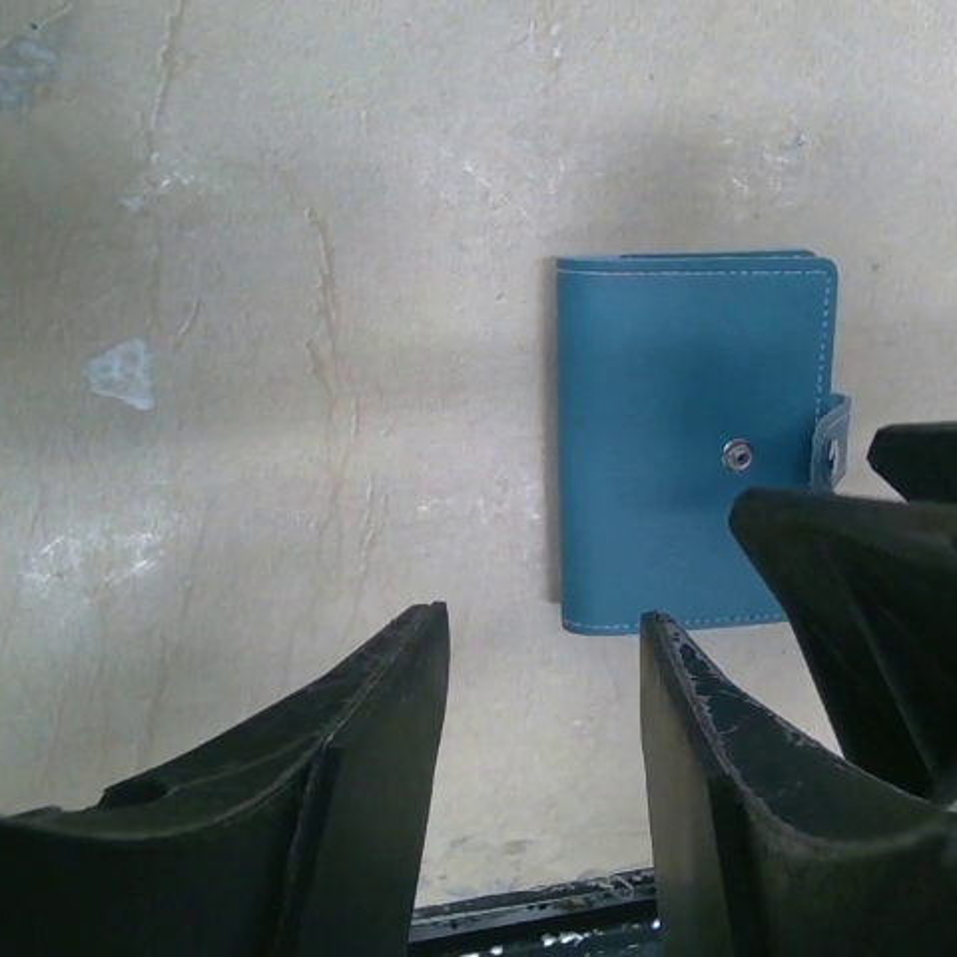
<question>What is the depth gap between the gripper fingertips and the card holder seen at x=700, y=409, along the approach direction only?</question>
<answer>About 0.093 meters.</answer>
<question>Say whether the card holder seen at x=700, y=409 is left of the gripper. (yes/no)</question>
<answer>No.</answer>
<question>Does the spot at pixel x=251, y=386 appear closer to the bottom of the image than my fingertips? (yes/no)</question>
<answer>No.</answer>
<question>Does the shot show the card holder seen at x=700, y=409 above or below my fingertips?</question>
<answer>Above.</answer>
